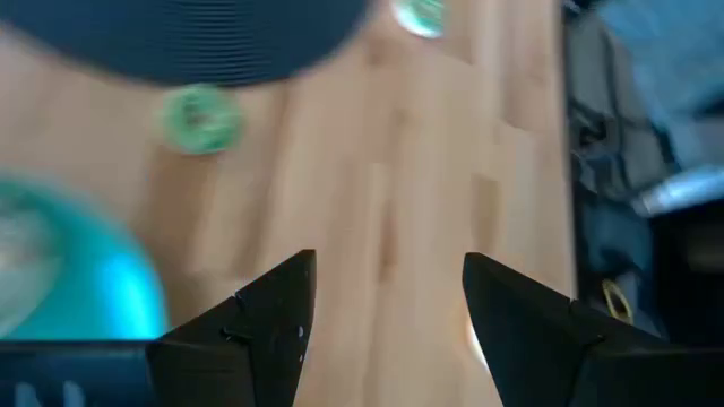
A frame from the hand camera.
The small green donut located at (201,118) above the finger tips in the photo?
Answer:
Yes.
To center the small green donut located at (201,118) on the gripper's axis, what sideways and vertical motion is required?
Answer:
Left 4.8 in, then up 1.1 in.
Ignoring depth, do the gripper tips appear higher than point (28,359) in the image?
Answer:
Yes.
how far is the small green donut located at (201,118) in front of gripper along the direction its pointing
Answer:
6.3 in.
